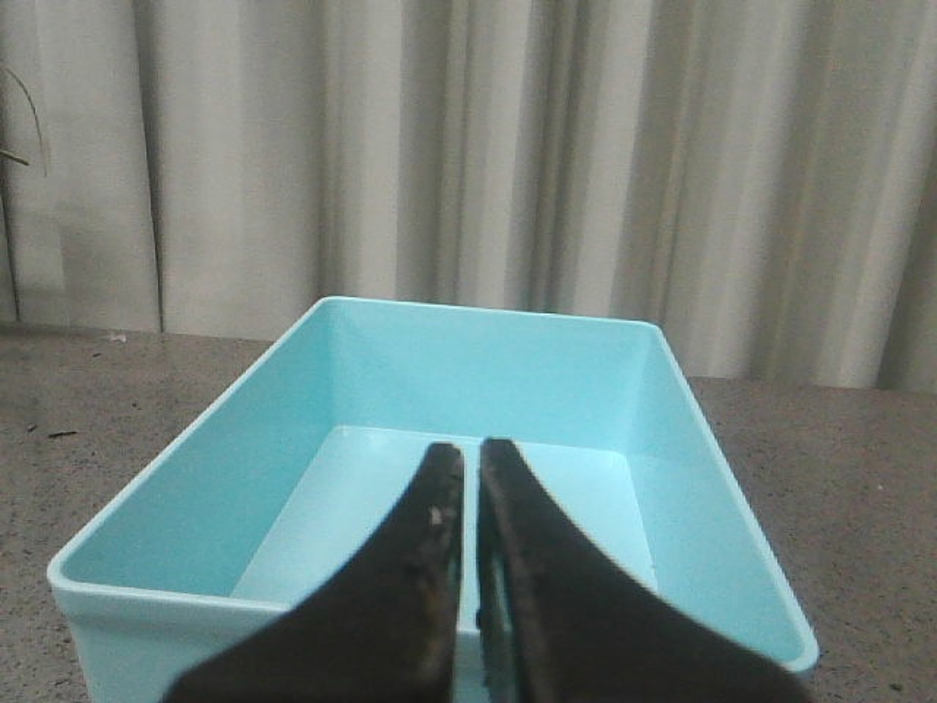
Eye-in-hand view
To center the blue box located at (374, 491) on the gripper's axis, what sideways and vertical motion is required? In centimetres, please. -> left 5.6 cm / down 18.9 cm
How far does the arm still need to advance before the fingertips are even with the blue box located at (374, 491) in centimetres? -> 29.5 cm
